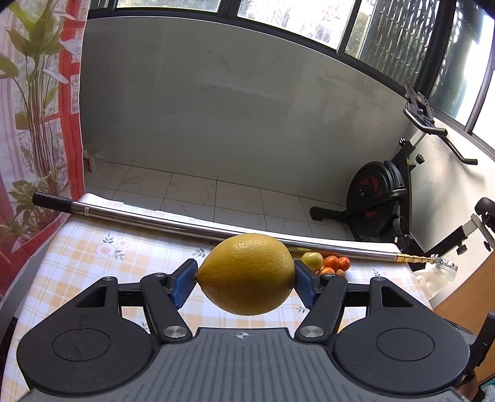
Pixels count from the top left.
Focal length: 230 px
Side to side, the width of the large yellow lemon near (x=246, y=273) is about 5 cm.
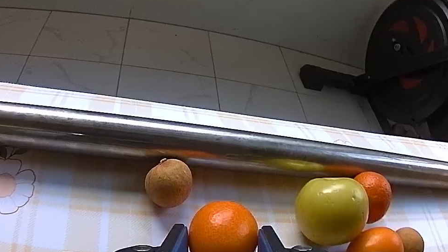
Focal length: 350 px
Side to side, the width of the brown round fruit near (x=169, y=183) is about 3 cm.
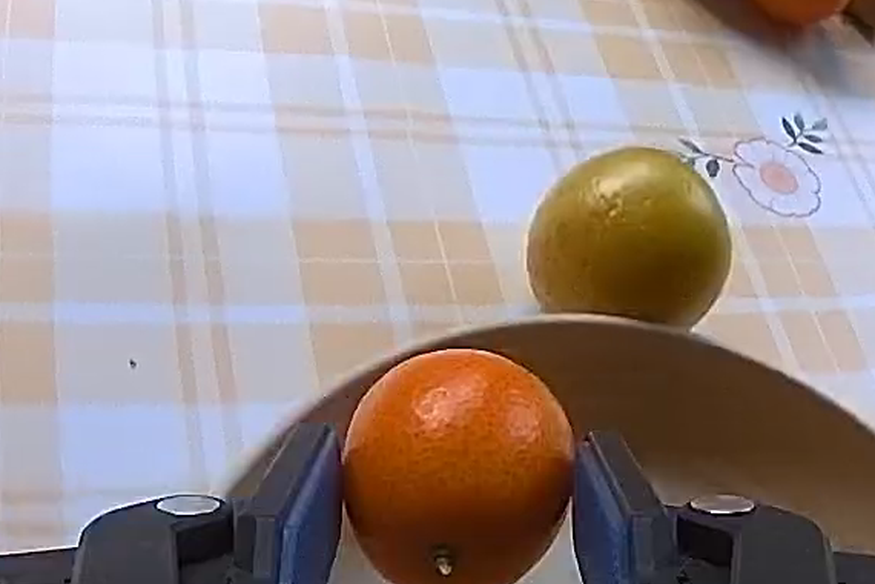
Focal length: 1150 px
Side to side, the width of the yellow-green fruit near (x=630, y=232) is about 5 cm.
